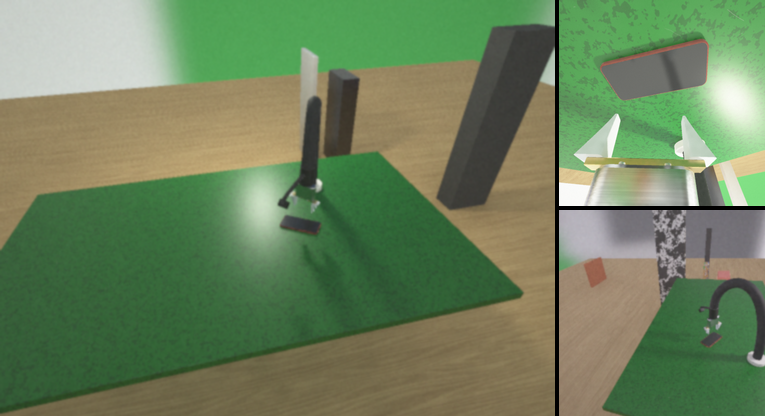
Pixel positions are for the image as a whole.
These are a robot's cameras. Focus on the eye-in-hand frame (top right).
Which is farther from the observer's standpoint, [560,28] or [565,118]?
[565,118]

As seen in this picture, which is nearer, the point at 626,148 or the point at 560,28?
the point at 560,28

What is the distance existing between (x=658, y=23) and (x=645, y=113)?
158 millimetres

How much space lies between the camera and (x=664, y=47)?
0.151 meters

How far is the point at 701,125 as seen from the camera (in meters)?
0.288

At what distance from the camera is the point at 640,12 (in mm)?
126

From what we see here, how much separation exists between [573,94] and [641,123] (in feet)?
0.442

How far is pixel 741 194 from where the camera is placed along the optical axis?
1.398 m

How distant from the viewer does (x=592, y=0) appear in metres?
0.118

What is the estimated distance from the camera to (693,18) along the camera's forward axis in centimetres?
13.2

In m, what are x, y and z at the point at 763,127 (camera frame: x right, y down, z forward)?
(0.256, 0.063, 0.307)

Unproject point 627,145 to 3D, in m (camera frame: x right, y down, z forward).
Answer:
(-0.098, 0.122, 0.348)

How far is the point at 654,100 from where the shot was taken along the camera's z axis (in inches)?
8.66

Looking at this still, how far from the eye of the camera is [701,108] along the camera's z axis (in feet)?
0.793

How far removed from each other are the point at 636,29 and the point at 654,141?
0.275 meters

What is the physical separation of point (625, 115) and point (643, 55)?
13.7cm

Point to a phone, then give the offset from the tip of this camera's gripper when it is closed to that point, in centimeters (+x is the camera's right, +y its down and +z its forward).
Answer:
(658, 70), offset (0.8, -6.1, 3.5)
